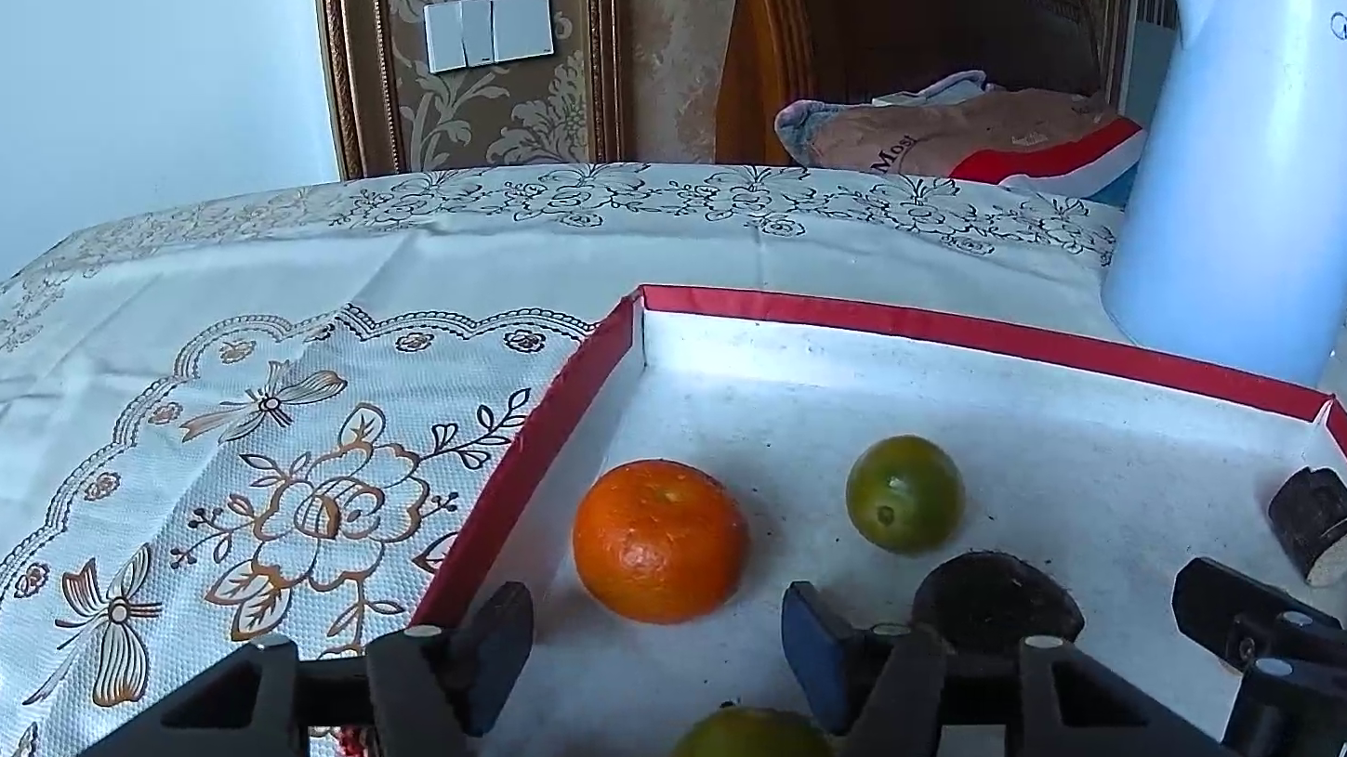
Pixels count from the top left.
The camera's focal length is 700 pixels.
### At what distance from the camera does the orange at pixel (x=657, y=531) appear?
About 15.7 centimeters.

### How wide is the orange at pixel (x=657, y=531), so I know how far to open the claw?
About 4.1 centimeters.

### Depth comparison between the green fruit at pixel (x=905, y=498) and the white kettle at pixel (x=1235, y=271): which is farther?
The white kettle.

